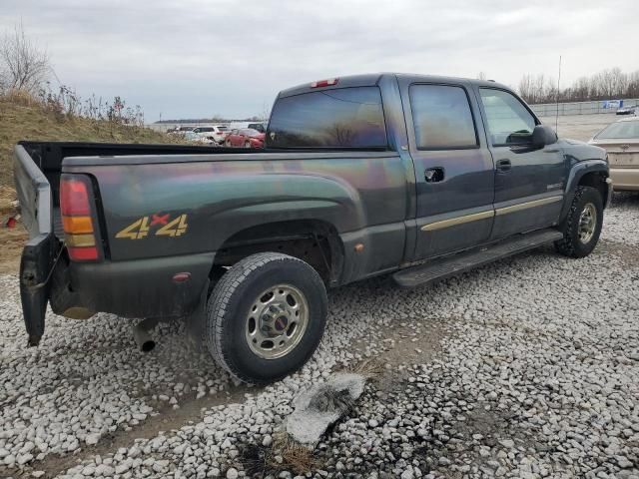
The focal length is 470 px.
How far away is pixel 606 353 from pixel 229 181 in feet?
8.91

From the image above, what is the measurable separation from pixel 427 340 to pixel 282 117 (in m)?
2.34

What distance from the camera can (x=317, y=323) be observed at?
2.94 m

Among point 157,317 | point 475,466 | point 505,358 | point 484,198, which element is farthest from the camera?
point 484,198

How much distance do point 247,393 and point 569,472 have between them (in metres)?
1.68

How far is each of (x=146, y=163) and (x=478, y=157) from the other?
2671mm

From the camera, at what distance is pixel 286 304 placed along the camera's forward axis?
2.81 metres

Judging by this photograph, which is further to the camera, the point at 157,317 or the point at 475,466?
the point at 157,317

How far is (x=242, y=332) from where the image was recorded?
2.62 metres

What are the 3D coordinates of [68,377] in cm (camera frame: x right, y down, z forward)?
(-158, 87, 295)

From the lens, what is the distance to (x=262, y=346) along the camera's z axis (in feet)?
9.25

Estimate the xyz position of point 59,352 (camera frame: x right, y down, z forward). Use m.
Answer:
(-1.82, 0.79, 3.28)

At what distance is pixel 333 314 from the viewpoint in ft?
12.7

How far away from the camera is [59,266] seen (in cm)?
246

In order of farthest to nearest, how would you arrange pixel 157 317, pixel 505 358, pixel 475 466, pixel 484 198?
1. pixel 484 198
2. pixel 505 358
3. pixel 157 317
4. pixel 475 466

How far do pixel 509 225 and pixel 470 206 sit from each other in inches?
26.6

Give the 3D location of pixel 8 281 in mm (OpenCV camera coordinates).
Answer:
(-3215, 439, 4852)

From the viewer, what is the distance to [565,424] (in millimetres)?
2410

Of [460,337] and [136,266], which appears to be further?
[460,337]

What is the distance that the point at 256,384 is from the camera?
278cm

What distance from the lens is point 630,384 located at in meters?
2.76

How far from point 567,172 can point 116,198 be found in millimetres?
4400

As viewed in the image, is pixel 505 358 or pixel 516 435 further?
pixel 505 358
